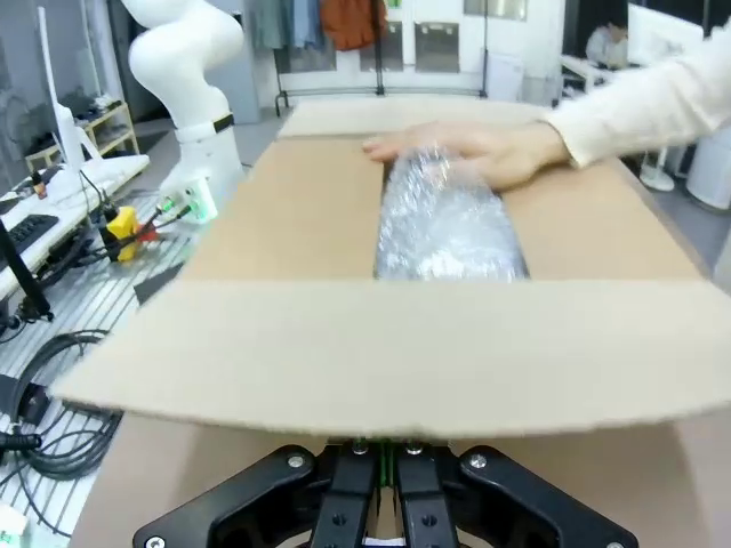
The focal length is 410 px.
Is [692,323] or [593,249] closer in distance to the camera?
[692,323]

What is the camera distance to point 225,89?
11.322ft

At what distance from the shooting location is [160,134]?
390.5 centimetres

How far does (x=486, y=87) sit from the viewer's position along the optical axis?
3633 millimetres

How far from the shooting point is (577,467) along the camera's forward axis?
0.238 metres

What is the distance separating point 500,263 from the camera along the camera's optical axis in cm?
24.6

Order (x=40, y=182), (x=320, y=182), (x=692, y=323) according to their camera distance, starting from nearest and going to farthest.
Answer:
(x=692, y=323)
(x=320, y=182)
(x=40, y=182)

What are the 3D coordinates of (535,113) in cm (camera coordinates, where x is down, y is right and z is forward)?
(-20.5, 20.1, 44.0)

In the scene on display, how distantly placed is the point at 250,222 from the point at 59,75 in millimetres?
3445

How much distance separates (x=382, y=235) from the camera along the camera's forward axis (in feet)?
0.886

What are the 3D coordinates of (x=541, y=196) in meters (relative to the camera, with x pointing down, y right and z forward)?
(-0.069, 0.138, 0.303)

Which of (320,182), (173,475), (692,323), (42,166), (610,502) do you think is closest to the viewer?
(692,323)

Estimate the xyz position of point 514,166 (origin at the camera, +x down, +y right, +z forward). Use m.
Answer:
(-0.097, 0.120, 0.315)

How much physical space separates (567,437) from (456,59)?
4.228m

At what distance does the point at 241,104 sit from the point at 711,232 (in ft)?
13.144

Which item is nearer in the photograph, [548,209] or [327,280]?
[327,280]

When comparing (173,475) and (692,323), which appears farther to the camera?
(173,475)

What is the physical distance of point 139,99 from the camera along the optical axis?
412.7 centimetres

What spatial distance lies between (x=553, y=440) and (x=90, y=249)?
831 mm

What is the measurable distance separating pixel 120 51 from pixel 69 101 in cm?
166.5

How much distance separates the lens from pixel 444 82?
3.841 m

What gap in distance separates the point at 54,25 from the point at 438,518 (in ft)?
12.247

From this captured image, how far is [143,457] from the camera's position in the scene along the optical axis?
0.256 m
